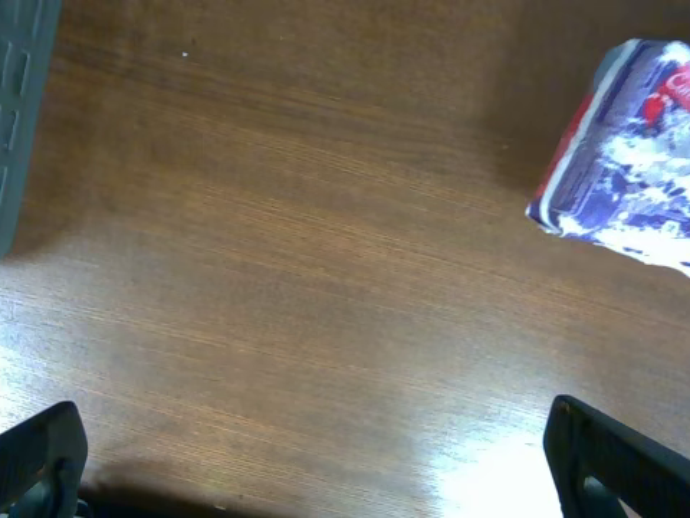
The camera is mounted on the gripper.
Prompt: how far till the fingertips are even with the purple packet at (x=657, y=189)
Response: Around 18.4 centimeters forward.

Prompt: Which direction and how far sideways to align the fingertips with the purple packet at (x=657, y=189)?
Response: Should be 19.3 centimeters to the right.

